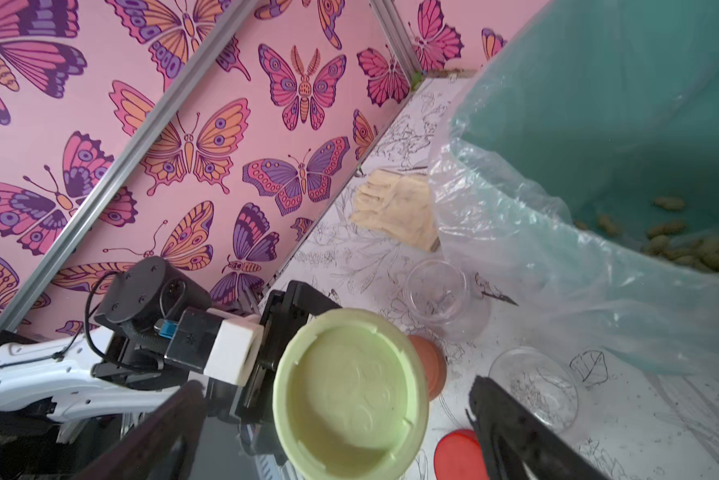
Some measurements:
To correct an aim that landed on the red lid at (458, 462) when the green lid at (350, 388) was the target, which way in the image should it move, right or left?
left

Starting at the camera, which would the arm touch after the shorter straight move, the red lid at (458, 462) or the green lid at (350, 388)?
the green lid

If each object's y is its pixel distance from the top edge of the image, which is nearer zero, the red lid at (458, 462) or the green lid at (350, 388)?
the green lid

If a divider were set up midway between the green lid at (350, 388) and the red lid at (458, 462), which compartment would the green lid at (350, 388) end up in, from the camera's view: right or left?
left

